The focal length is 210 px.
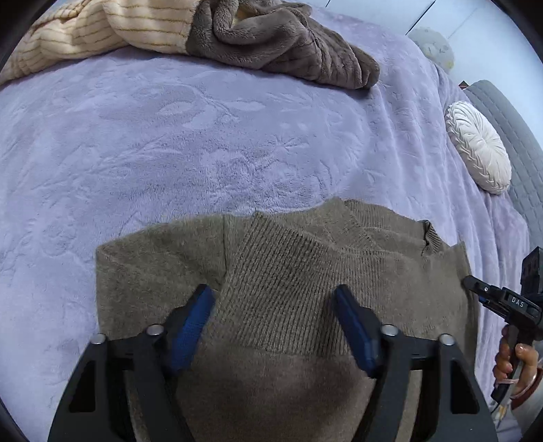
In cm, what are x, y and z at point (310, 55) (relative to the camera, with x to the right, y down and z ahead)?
(5.5, -24.0, 23.3)

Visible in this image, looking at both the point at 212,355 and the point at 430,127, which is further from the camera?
the point at 430,127

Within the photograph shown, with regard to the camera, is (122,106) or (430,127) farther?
(430,127)

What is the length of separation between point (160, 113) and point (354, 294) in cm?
21.2

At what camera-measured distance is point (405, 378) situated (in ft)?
0.14

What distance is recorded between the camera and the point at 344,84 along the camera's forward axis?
297mm

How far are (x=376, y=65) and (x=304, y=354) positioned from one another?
414 millimetres

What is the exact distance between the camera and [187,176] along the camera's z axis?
13.6cm

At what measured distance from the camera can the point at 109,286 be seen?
8.5 cm

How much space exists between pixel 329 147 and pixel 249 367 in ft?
0.68

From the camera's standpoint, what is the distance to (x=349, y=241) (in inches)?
6.05

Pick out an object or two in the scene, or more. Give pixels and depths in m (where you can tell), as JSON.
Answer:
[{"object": "round white cushion", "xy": [480, 148]}, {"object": "grey headboard", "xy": [518, 141]}, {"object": "lilac bedspread", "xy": [168, 141], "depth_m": 0.141}, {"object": "brown knitted sweater", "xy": [278, 265], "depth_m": 0.124}]

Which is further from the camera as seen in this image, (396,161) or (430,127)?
(430,127)

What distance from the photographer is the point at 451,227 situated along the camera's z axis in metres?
0.26

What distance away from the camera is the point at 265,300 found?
114 millimetres

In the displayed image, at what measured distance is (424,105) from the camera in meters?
0.34

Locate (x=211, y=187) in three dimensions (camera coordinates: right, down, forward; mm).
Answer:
(-40, -23, 139)

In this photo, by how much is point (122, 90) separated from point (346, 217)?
25.0 cm
